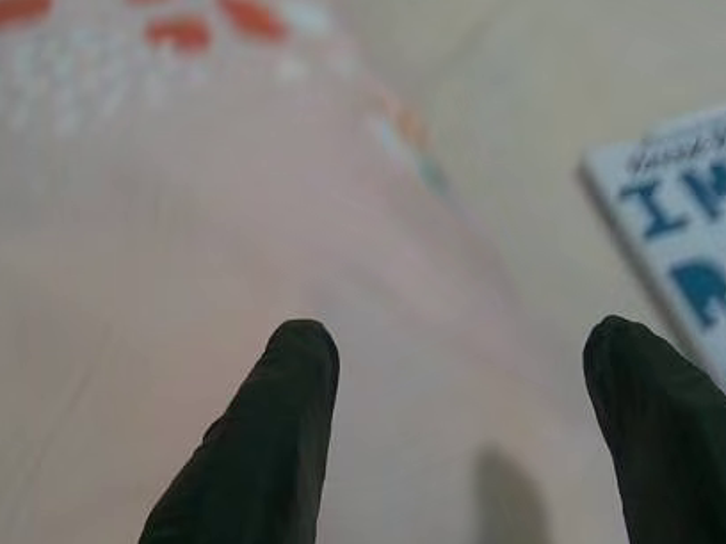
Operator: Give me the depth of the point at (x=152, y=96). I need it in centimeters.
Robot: 21.4 cm
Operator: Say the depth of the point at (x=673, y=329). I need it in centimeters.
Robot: 33.2 cm
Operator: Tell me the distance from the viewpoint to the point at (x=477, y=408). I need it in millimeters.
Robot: 147 mm
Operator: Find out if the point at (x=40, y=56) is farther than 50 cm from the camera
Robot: no
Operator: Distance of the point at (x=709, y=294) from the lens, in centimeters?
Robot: 33.9 cm
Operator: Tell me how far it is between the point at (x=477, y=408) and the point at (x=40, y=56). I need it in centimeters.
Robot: 17.6 cm
